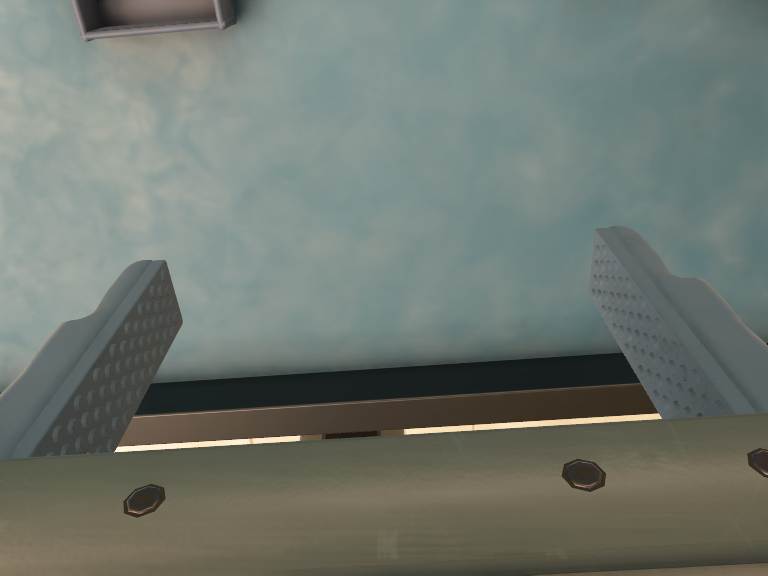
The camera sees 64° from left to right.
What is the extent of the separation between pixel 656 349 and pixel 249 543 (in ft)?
0.298

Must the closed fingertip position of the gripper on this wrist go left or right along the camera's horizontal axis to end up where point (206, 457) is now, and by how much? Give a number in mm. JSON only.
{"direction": "left", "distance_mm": 21}

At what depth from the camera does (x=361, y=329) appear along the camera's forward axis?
46.3 centimetres

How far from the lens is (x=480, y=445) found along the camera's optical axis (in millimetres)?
74

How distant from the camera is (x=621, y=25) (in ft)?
1.181

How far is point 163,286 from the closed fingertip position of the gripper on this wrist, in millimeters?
56

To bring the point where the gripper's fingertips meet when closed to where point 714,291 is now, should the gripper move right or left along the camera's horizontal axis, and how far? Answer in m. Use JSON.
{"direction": "right", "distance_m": 0.068}

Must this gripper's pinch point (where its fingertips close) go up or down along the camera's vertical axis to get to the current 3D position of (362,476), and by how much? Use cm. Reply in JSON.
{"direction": "down", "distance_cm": 2.5}

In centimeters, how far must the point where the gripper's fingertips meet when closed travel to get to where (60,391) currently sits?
8.1

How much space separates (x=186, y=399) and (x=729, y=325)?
41.8 cm

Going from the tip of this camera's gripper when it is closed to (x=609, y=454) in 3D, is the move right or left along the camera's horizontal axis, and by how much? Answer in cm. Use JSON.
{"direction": "right", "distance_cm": 2.7}

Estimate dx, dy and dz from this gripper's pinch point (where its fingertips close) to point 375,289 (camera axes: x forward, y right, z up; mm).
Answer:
(282, -5, -4)

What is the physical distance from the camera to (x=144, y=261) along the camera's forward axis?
0.521 feet

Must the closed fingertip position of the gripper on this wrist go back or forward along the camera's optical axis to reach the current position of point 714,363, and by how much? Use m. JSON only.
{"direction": "back", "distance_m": 0.059}

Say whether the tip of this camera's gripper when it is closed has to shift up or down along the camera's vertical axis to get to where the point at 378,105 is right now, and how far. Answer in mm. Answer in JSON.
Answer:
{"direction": "up", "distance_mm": 111}

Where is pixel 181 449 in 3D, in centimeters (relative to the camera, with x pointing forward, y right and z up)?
(7.8, -2.6, -2.1)

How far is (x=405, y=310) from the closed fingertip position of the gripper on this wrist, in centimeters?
29.2

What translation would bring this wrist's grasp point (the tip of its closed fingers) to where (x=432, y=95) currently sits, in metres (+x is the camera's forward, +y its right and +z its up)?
(0.216, 0.031, 0.116)

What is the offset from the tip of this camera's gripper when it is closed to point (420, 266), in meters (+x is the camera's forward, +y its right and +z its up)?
(0.273, 0.027, 0.012)

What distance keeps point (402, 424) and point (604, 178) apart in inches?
8.83
